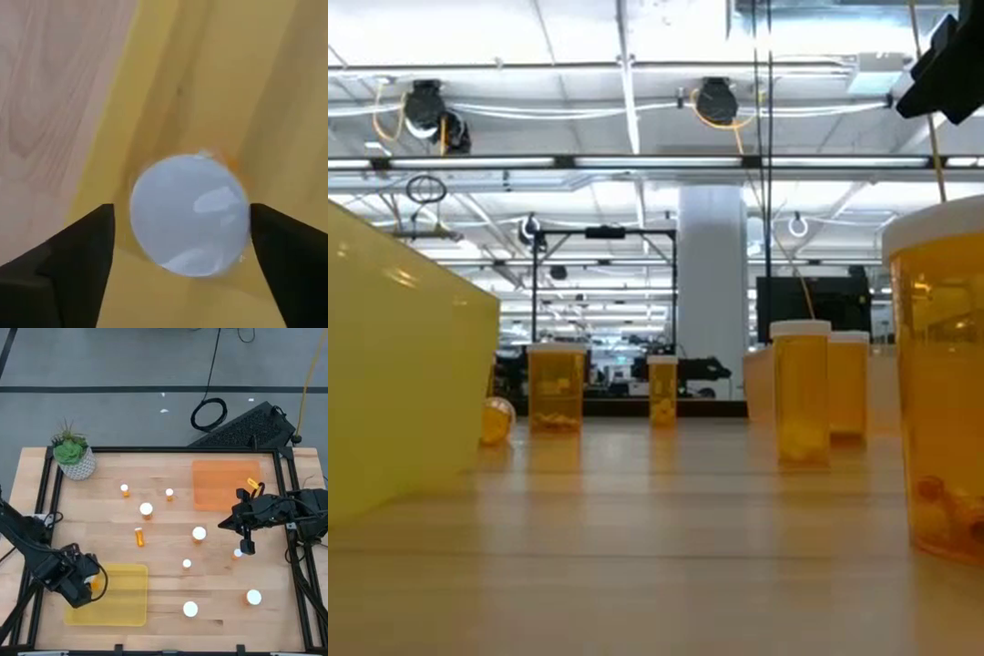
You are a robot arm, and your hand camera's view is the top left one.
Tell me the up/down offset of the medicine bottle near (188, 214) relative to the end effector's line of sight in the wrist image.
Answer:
0.007 m up
